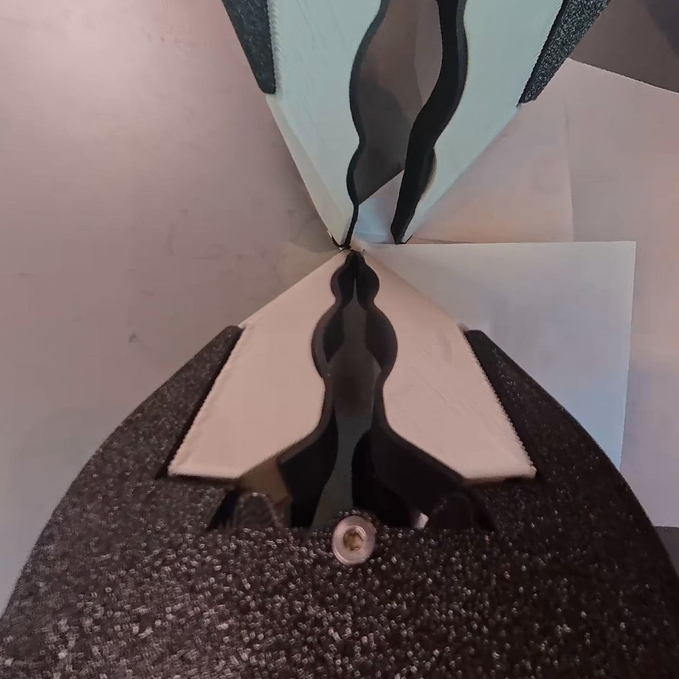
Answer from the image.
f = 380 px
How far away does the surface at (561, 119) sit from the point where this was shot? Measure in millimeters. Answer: Approximately 171 mm
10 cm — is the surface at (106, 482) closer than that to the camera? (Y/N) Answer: Y
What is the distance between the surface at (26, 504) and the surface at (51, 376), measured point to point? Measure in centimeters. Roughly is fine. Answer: Approximately 4 cm
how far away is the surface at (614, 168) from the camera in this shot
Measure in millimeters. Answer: Approximately 175 mm
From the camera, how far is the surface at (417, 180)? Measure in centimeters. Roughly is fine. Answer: Approximately 12 cm
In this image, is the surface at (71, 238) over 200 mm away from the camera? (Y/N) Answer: N
